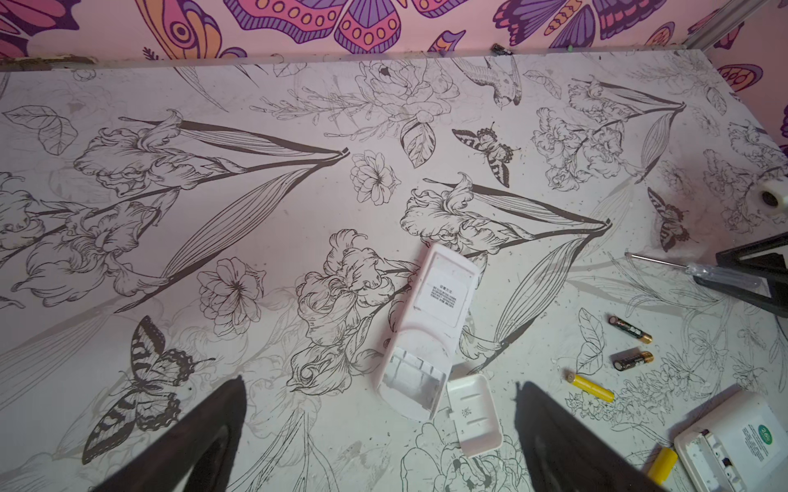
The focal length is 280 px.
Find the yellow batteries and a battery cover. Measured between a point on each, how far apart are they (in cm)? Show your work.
Yellow batteries: at (590, 386), depth ≈ 26.4 cm
Battery cover: at (473, 415), depth ≈ 24.4 cm
Offset in the image plane ≈ 12.0 cm
Depth offset = 26.4 − 24.4 = 2.0 cm
Total distance = √(offset in the image plane² + depth offset²) = √(12.0² + 2.0²) = 12.2 cm
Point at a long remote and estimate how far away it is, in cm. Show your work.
Location: (430, 332)
Opposite edges: (398, 412), (458, 253)
Apparent size = √((458 − 398)² + (412 − 253)²) = 170 px
Real size ≈ 14.4 cm
Distance = focal length × real size ÷ apparent size = 280 × 14.4 ÷ 170 = 23.7 cm
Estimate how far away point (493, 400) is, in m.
0.240
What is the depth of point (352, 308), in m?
0.257
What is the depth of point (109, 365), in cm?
20.8
